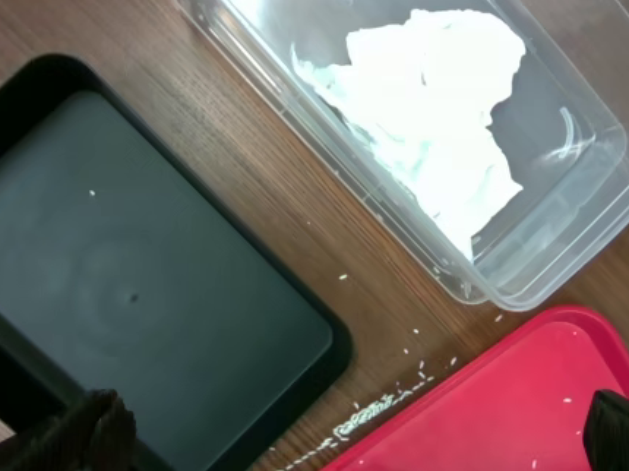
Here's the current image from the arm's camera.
Input: From the fingertips, how far forward (along the gripper axis) is the black tray at (87, 280)? A rough figure will do. Say it as you would aloud.
Output: Two hundred six millimetres
Input: gripper-frame offset to the red serving tray at (480, 448)? A rough figure will do. Say it as you would aloud.
Output: Right ninety-three millimetres, down two hundred twenty-six millimetres and forward one hundred eighty-seven millimetres
Input: Should you shift left or right to be lined up with the black tray at (87, 280)?
Output: Left
